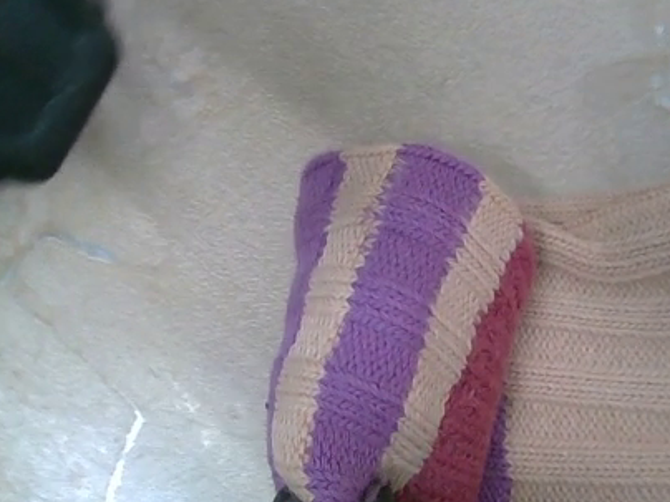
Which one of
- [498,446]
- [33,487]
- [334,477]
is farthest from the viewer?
[33,487]

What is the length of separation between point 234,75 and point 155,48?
0.02 meters

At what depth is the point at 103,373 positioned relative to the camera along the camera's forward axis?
127 mm

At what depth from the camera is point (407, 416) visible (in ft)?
0.28

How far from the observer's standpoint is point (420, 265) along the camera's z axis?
3.52 inches

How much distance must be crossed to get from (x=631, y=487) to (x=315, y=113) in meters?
0.09

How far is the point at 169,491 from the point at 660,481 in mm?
83

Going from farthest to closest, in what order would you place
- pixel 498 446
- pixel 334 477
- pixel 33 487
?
pixel 33 487 → pixel 498 446 → pixel 334 477

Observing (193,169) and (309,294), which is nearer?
(309,294)

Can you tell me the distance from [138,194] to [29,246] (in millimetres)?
27

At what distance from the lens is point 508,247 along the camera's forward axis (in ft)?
0.32

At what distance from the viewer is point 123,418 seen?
0.406 ft

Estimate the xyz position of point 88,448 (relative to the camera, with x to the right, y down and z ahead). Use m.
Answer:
(-0.048, 0.038, 0.123)

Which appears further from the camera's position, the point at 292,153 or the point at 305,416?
the point at 292,153

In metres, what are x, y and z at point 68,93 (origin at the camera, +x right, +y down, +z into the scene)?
(-0.028, -0.016, 0.068)

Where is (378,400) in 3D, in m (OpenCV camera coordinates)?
(0.006, 0.019, 0.083)

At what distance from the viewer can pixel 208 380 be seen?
0.403 feet

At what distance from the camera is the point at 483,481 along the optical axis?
0.10 metres

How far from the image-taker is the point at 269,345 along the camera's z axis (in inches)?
4.83

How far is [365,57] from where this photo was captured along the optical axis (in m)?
0.14

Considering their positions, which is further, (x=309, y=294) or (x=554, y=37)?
(x=554, y=37)

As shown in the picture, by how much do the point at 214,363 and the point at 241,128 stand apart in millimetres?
49

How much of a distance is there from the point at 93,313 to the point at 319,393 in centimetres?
6.8
